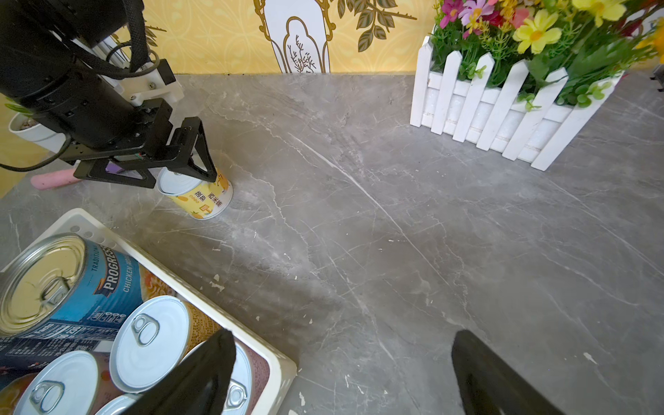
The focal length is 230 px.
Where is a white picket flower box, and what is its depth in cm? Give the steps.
Position in the image: (480, 114)
Endpoints: (500, 152), (519, 61)
Size in pixels = √((519 − 500)² + (152 − 61)²) = 93 px
True size ≈ 12.1 cm
Distance = focal length × true size ÷ size in pixels = 230 × 12.1 ÷ 93 = 29.9 cm
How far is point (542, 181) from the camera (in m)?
0.317
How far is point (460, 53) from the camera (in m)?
0.282
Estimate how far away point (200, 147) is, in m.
0.292
